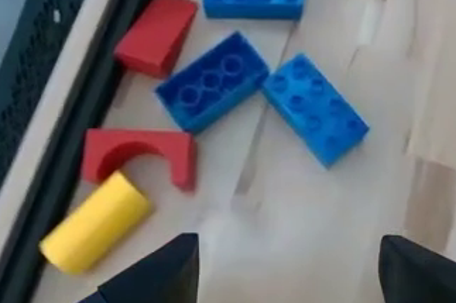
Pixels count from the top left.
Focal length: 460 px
Q1. is the smooth yellow cylinder block at (113, 209) thinner than 6 cm across
A1. yes

Q2. Let me know the depth of the smooth yellow cylinder block at (113, 209). Report lengths in centimeters. Roughly is fine.
A2. 26

Q3. From the image, estimate how long the smooth yellow cylinder block at (113, 209) really is. Report lengths in centimeters. Roughly is fine.
A3. 6

Q4. What is the true 3D distance from the smooth yellow cylinder block at (113, 209) to the red arched block at (113, 145) (centimeters)? Roughly is fine.
A4. 4

